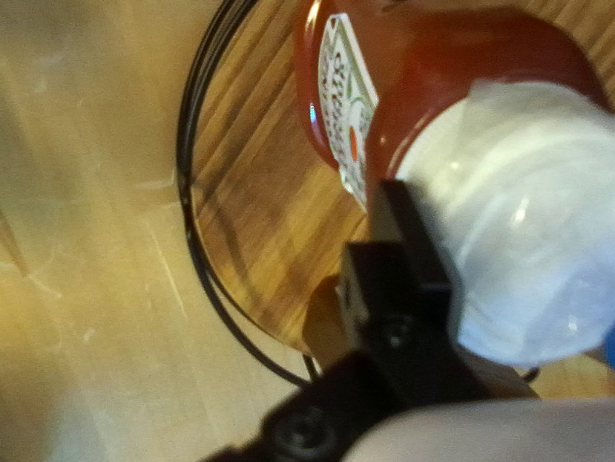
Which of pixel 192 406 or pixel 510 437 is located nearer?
pixel 510 437

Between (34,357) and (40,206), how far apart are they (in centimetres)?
7.9

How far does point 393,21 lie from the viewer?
7.76 inches

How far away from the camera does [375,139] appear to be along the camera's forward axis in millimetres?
177

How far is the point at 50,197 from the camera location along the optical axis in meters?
0.347

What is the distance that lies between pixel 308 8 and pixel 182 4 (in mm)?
79

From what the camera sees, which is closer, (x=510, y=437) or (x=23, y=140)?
(x=510, y=437)

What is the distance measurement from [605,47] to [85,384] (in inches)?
11.57

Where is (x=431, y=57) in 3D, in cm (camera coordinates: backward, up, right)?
(-17.4, 3.8, 2.7)

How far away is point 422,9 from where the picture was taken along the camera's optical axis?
0.199 metres

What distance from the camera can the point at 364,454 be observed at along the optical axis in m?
0.091

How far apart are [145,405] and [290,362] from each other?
0.079m

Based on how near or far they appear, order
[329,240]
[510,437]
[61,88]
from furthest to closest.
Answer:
[329,240], [61,88], [510,437]

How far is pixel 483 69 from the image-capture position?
0.547 feet

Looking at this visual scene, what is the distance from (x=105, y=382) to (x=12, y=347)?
0.050 meters

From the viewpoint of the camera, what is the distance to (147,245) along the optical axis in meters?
0.368

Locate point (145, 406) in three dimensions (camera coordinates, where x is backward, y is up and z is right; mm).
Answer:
(-400, -91, -85)

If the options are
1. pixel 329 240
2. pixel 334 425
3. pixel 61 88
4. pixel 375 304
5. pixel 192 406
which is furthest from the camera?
pixel 192 406

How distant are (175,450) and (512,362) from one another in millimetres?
292

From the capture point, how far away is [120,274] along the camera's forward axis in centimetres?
37.0

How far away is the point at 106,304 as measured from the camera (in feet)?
1.226

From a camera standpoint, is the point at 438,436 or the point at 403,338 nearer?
the point at 438,436

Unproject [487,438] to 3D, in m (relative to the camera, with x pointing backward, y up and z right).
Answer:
(-0.091, -0.024, 0.020)
